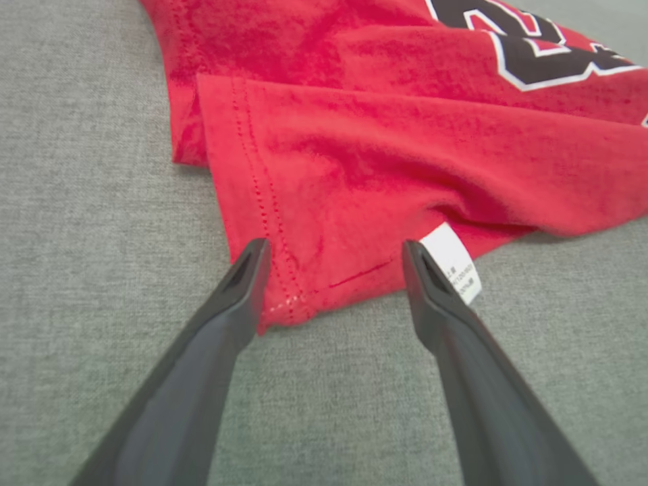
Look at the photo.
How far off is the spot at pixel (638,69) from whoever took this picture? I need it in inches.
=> 5.6 inches
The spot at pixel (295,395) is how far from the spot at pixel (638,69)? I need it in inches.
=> 8.2 inches
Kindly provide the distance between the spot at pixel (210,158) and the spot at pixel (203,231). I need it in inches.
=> 1.0 inches
